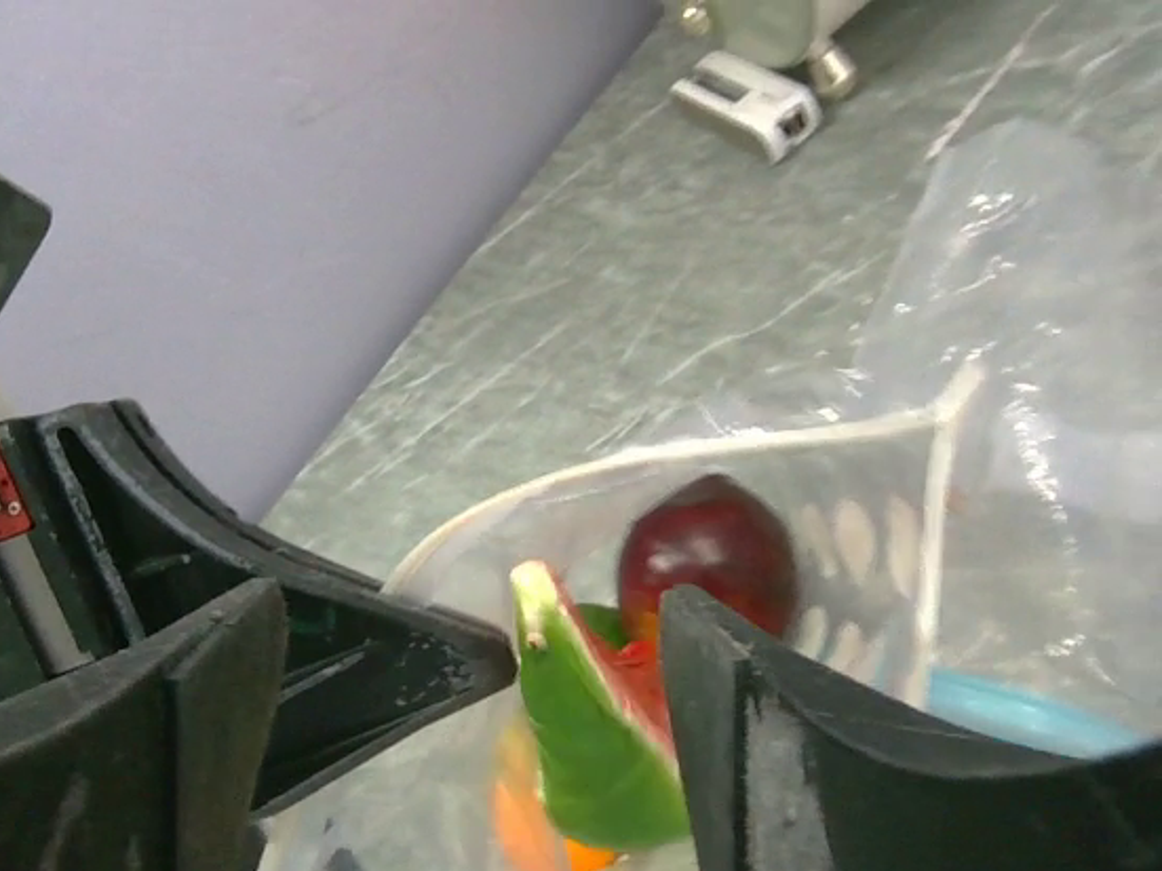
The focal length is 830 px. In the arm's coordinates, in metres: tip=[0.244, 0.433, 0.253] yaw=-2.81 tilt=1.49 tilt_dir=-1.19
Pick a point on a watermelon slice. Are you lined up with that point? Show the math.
Watermelon slice: at (602, 722)
Going straight down, the gripper lands at: (835, 837)
Error right in the picture ≈ -0.009 m
Error up in the picture ≈ -0.003 m
Picture right, in the arm's axes = (cos(yaw), sin(yaw)) = (cos(-2.81), sin(-2.81)) = (-0.946, -0.326)
Picture up, in the arm's axes = (-sin(yaw), cos(yaw)) = (0.326, -0.946)
Move = error right · picture right + error up · picture up = -0.009 · (-0.946, -0.326) + (-0.003) · (0.326, -0.946) = (0.008, 0.006) m
New position = tip + move = (0.244, 0.433) + (0.008, 0.006) = (0.252, 0.439) m
Distance to move = √(0.008² + 0.006²) = 0.010 m
Lined up (within 0.02 m)? 0.010 < 0.02, so yes
